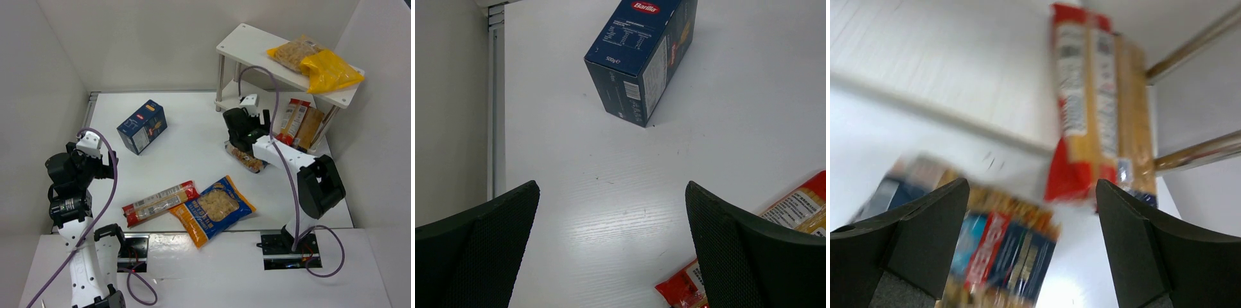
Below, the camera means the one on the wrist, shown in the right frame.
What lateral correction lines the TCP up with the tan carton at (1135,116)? Right 12.7 cm.
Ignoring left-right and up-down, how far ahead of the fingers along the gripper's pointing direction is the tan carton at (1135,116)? 16.7 cm.
